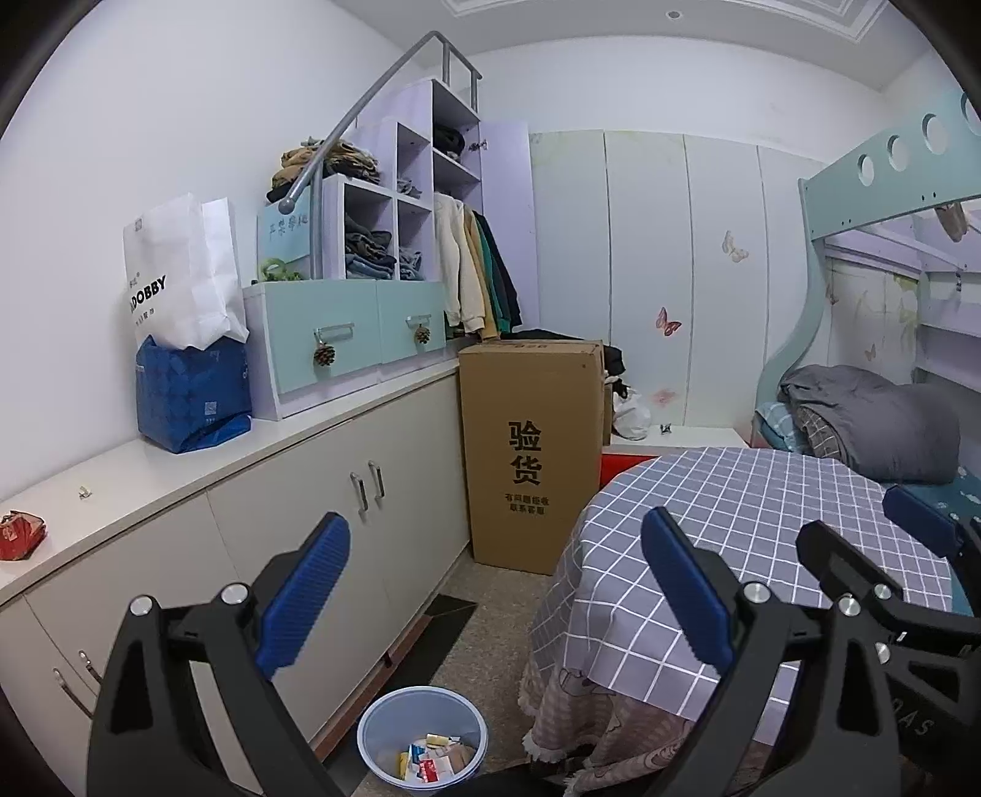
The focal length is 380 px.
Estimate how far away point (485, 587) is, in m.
1.281
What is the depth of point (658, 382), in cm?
168.8
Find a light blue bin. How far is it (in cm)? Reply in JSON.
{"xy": [414, 712], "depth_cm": 61.5}
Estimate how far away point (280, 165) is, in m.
0.914
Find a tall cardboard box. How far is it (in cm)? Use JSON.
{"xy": [529, 396], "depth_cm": 116.6}
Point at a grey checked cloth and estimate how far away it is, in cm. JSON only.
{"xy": [604, 623], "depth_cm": 29.4}
